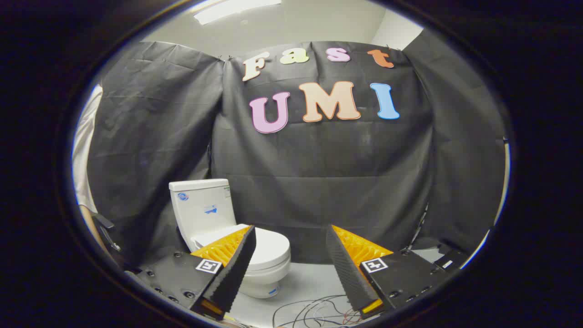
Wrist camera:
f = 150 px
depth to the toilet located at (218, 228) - 66.8 centimeters.
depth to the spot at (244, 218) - 98.0 centimeters.
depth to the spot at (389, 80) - 68.6 centimeters.
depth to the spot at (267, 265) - 40.8 centimeters.
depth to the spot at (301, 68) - 78.3 centimeters.
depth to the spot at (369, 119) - 74.9 centimeters.
